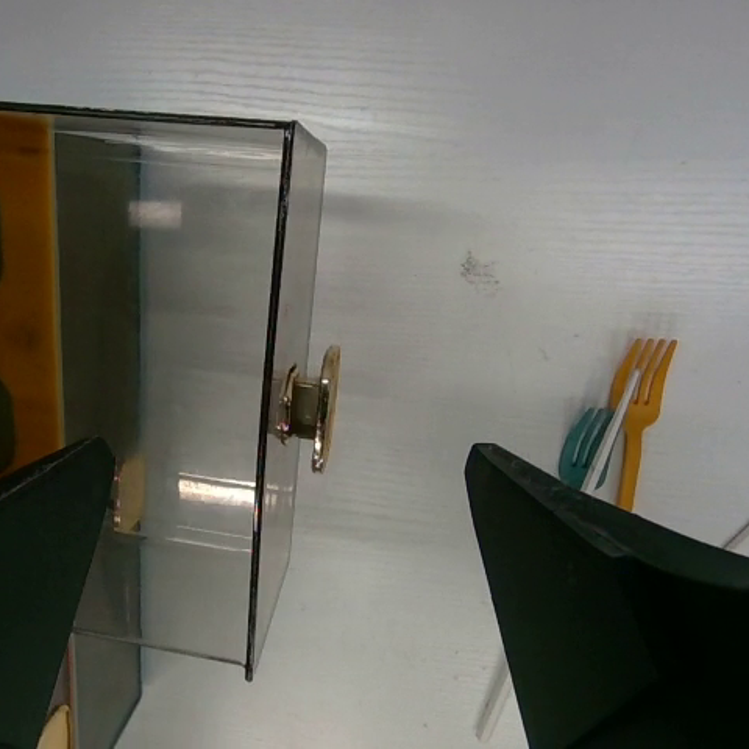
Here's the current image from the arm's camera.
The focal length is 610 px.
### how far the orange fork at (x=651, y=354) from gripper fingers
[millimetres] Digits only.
211

